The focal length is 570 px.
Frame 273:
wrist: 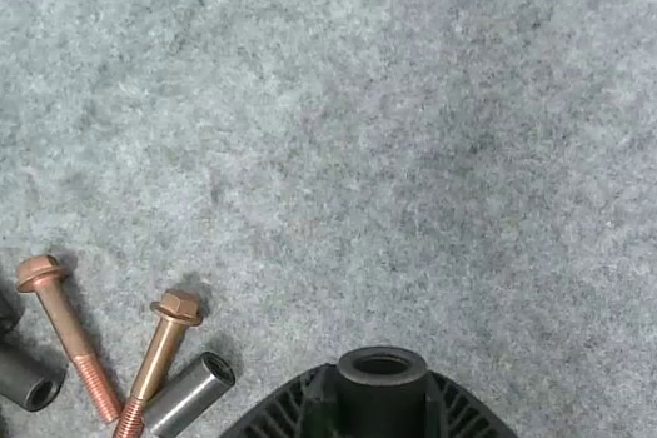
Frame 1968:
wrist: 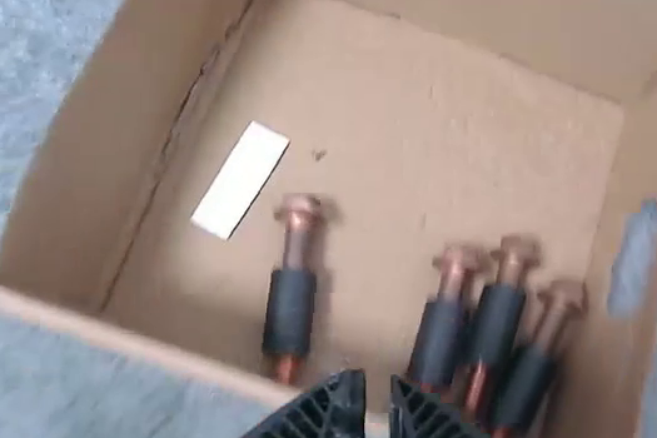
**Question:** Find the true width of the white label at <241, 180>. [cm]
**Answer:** 1.9 cm.

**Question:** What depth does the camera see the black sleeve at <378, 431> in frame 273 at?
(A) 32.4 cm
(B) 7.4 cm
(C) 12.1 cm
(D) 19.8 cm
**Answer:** (C) 12.1 cm

